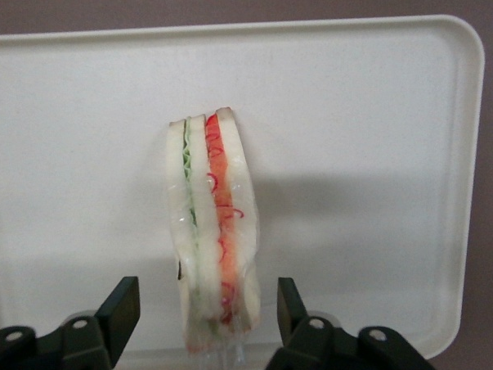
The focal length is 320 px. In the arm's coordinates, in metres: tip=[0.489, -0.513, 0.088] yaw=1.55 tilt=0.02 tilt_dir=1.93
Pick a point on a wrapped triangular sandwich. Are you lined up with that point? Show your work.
Wrapped triangular sandwich: pixel (212, 232)
Spot straight below the gripper: (210, 286)
Offset right in the picture ~ 0.001 m
Offset up in the picture ~ 0.025 m
Picture right, in the arm's axes = (cos(yaw), sin(yaw)) = (cos(1.55), sin(1.55)) = (0.021, 1.000)
Picture up, in the arm's axes = (-sin(yaw), cos(yaw)) = (-1.000, 0.021)
Move = offset right * picture right + offset up * picture up = 0.001 * (0.021, 1.000) + 0.025 * (-1.000, 0.021) = (-0.025, 0.002) m
Target = tip + move = (0.489, -0.513) + (-0.025, 0.002) = (0.464, -0.511) m
Distance to move = sqrt((-0.025)**2 + 0.002**2) = 0.025 m
Lined up (within 0.02 m)? 0.025 >= 0.02, so no
